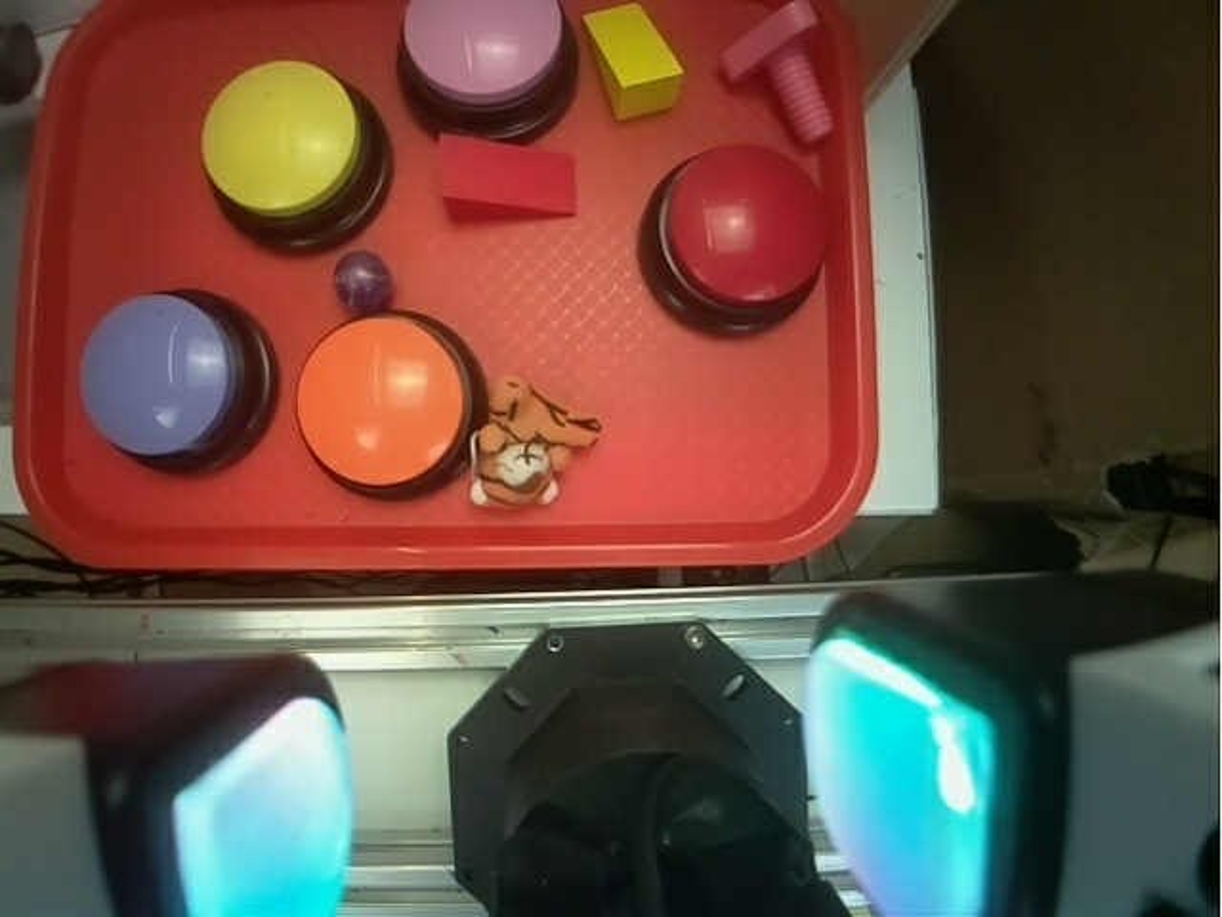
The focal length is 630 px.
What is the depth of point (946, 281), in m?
0.31
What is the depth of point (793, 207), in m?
0.27
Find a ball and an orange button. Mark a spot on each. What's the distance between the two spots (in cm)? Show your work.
Ball: pixel (365, 281), depth ≈ 27.4 cm
Orange button: pixel (384, 396), depth ≈ 26.2 cm
Difference in the image plane ≈ 5.4 cm
Depth difference = 27.4 - 26.2 = 1.2 cm
Straight-line distance = √(difference in the image plane² + depth difference²) = √(5.4² + 1.2²) = 5.5 cm
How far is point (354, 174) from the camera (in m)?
0.27
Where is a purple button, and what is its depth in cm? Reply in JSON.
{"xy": [159, 373], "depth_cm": 25.7}
